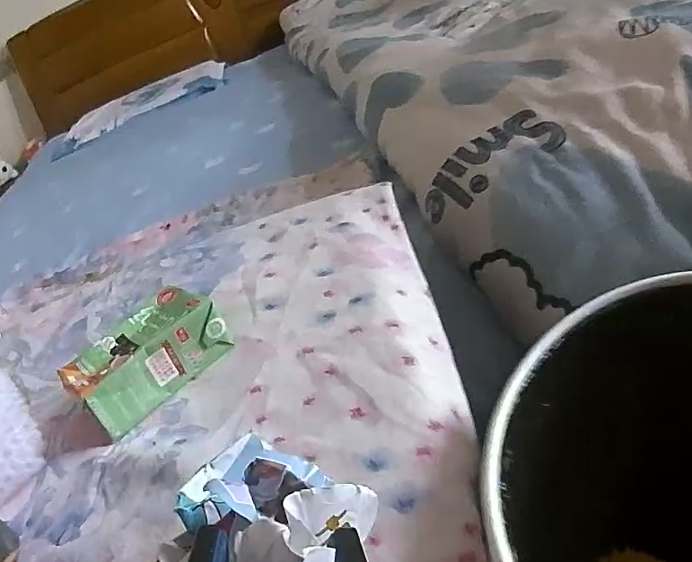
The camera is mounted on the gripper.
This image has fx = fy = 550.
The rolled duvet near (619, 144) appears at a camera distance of 36.1 centimetres.
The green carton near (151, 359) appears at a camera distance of 25.2 centimetres.
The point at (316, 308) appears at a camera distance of 28.1 centimetres.
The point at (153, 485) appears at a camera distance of 19.9 centimetres.
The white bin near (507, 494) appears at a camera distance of 15.4 centimetres.
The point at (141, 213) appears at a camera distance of 82.0 centimetres.
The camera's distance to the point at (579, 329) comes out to 20.6 centimetres.
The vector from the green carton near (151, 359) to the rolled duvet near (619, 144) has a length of 34.3 centimetres.
